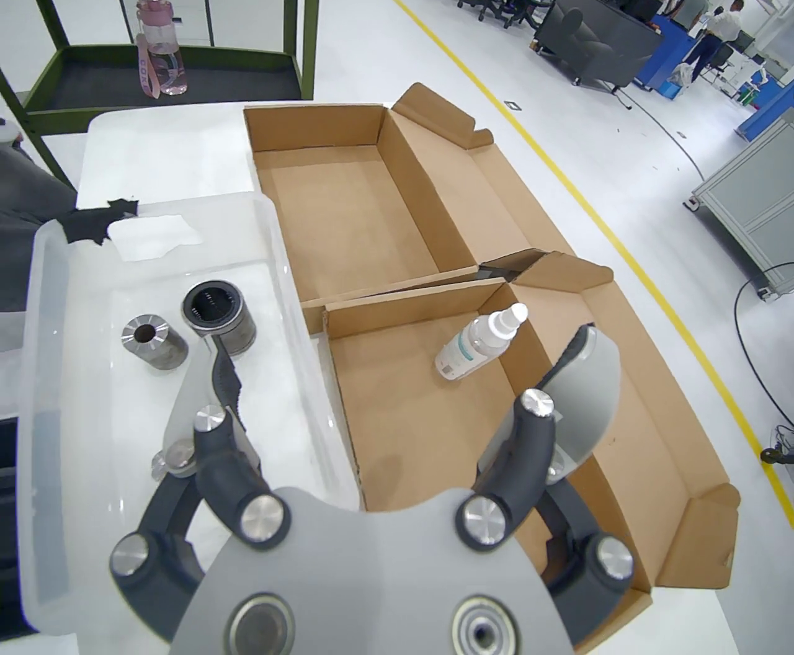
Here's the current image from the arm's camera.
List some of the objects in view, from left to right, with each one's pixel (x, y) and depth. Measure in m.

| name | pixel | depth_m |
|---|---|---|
| green metal cart | [79, 84] | 0.694 |
| clear plastic bin | [93, 417] | 0.260 |
| metal cylinder | [149, 337] | 0.266 |
| pink water bottle | [161, 69] | 0.708 |
| metal cylinder | [218, 307] | 0.289 |
| cardboard box | [368, 199] | 0.442 |
| white spray bottle | [485, 338] | 0.254 |
| cardboard box | [655, 482] | 0.305 |

